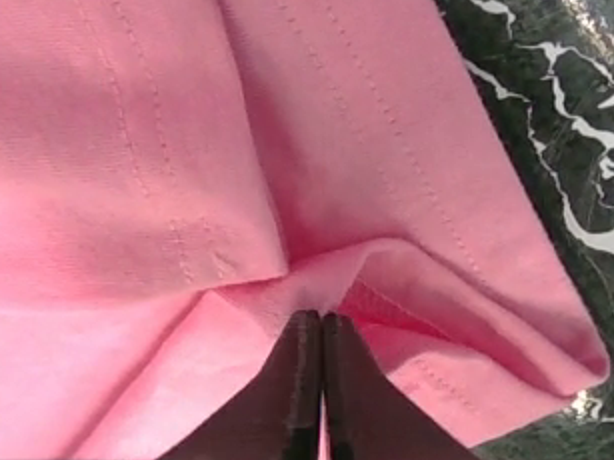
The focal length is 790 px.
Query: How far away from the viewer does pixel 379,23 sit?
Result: Its depth is about 12.6 centimetres.
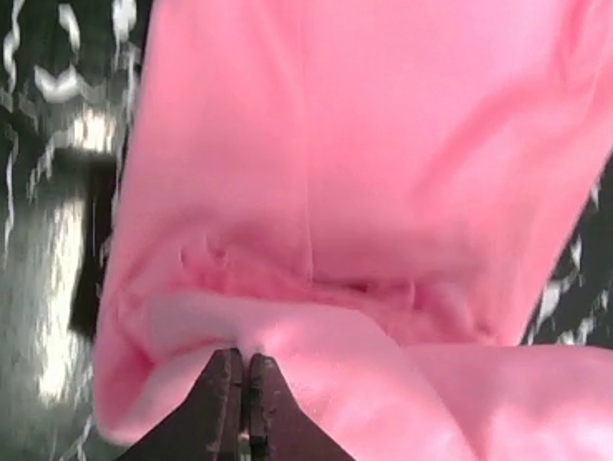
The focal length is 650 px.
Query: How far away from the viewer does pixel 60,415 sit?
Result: Its depth is about 26.4 centimetres.
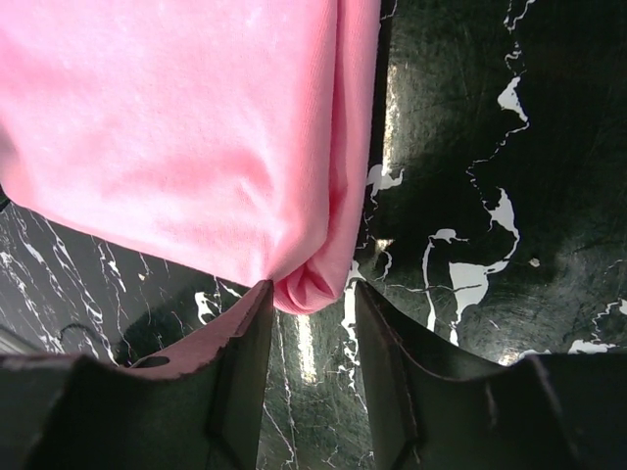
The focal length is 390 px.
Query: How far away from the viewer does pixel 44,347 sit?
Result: Its depth is about 47.4 centimetres.
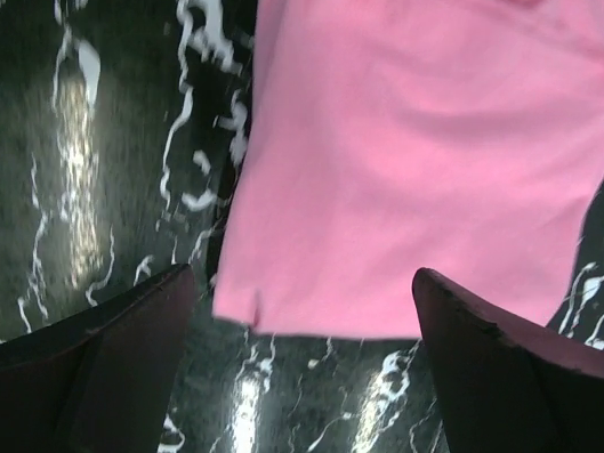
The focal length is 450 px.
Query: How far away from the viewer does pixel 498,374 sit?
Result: Its depth is about 8.6 centimetres.
